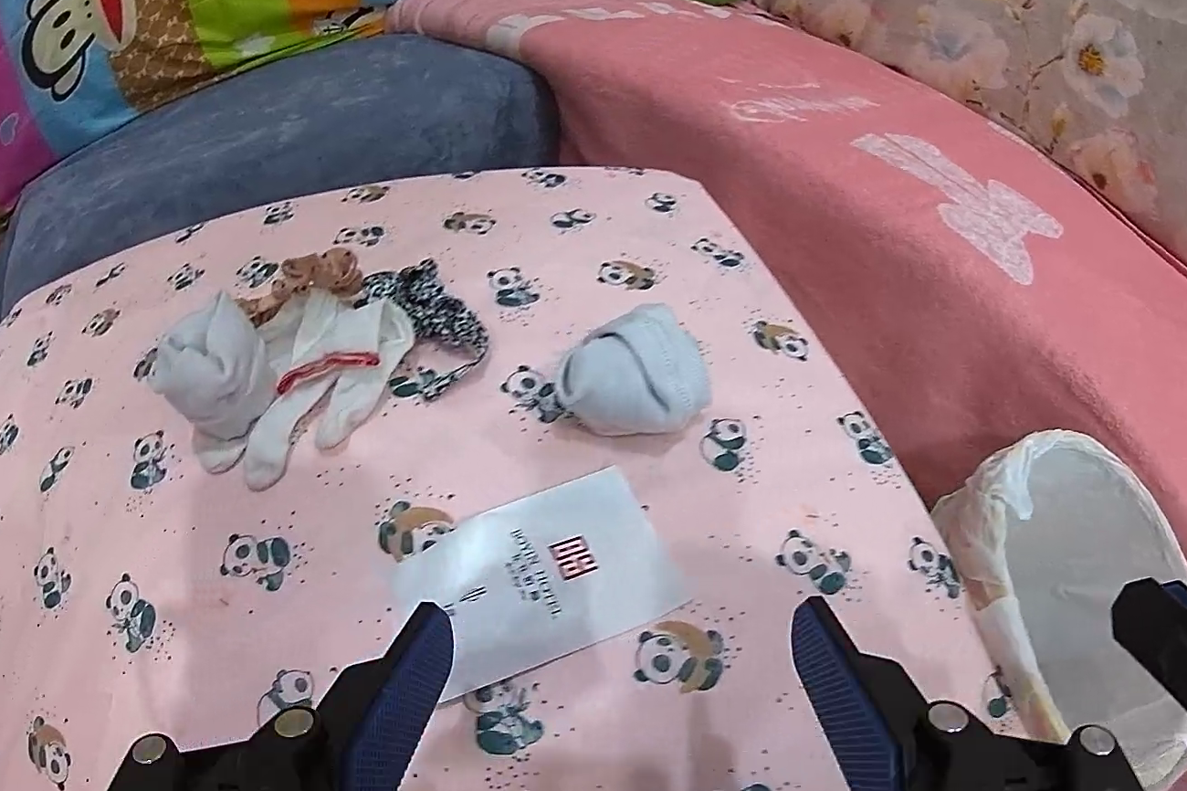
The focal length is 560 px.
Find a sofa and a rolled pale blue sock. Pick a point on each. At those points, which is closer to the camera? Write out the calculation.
Sofa: at (931, 226), depth ≈ 37.6 cm
Rolled pale blue sock: at (633, 380), depth ≈ 23.4 cm
Compare the depths: 23.4 < 37.6
Closer: rolled pale blue sock
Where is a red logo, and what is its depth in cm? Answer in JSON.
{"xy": [574, 558], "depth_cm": 22.1}
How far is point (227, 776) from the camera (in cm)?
6.1
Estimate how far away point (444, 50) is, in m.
0.609
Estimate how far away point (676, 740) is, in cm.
18.7
